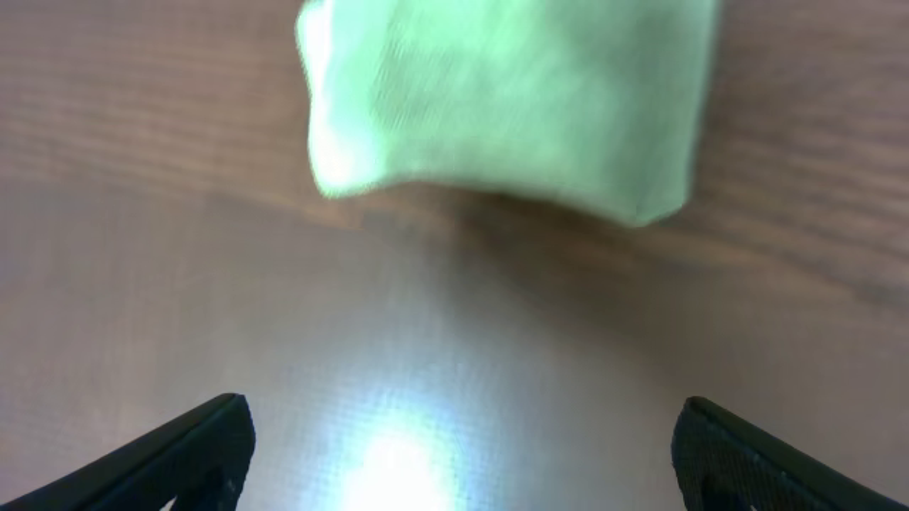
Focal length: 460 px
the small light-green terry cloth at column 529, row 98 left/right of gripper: right
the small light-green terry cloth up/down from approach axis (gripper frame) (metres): up 0.047
